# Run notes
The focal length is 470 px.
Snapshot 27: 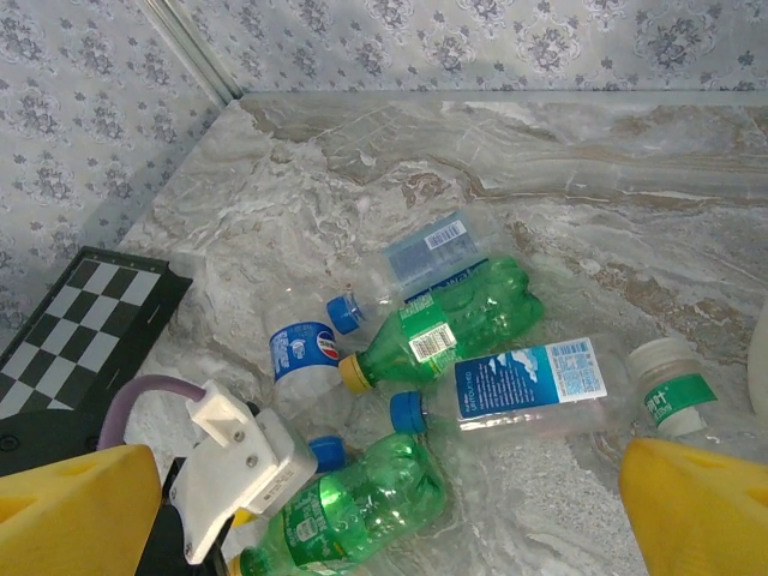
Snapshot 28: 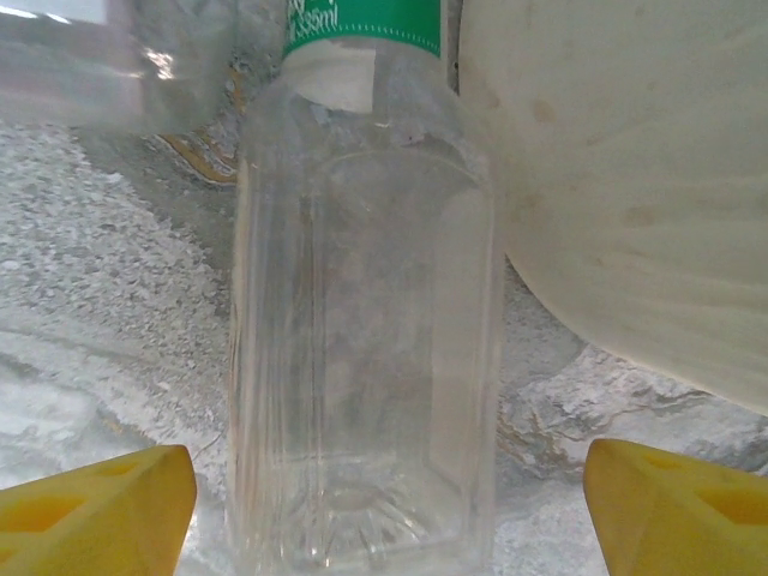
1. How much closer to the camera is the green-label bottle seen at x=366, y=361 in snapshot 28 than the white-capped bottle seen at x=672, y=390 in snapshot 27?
129 mm.
